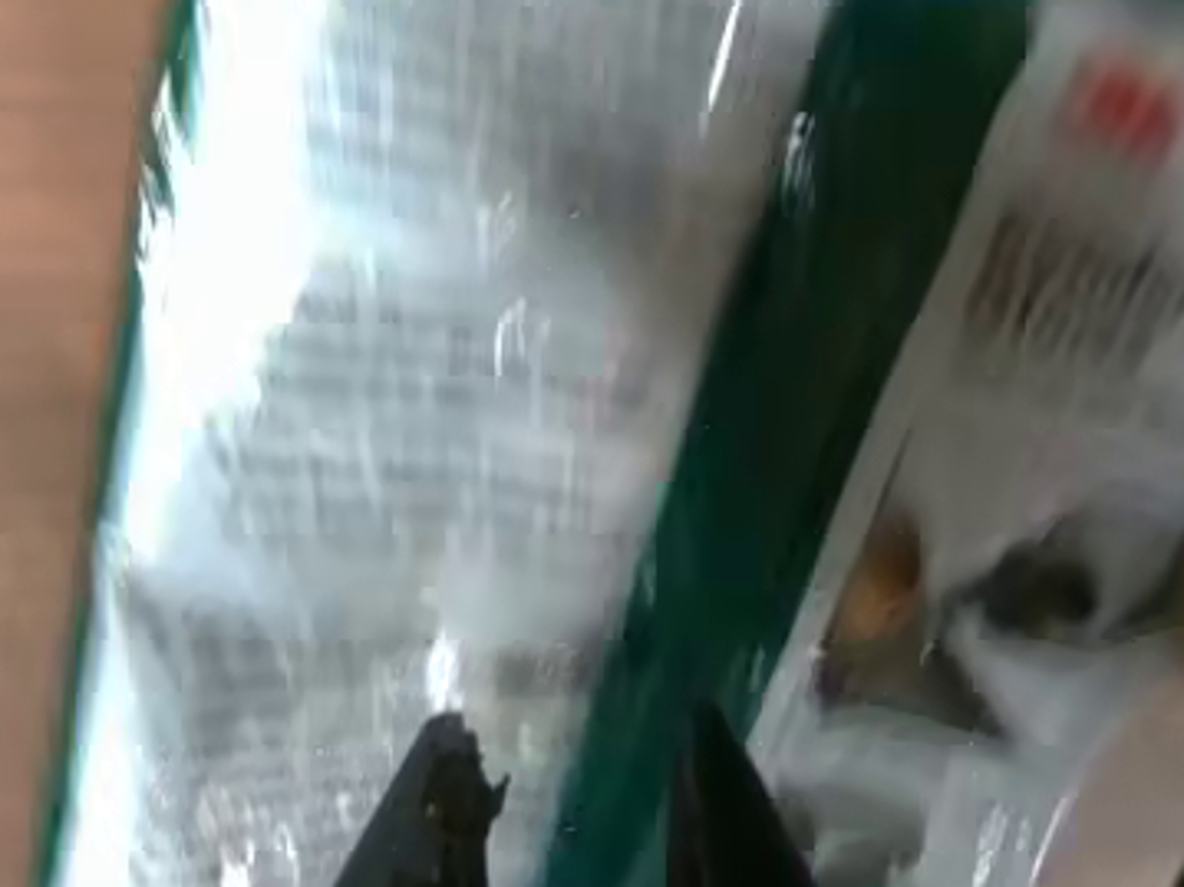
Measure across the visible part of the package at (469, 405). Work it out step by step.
True size ~ 5.2 cm
Opposite edges: (124, 341), (678, 445)
Size in pixels = sqrt((678 - 124)**2 + (445 - 341)**2) = 564 px
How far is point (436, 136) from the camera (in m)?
0.092
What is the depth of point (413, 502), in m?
0.104
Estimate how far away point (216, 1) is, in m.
0.085
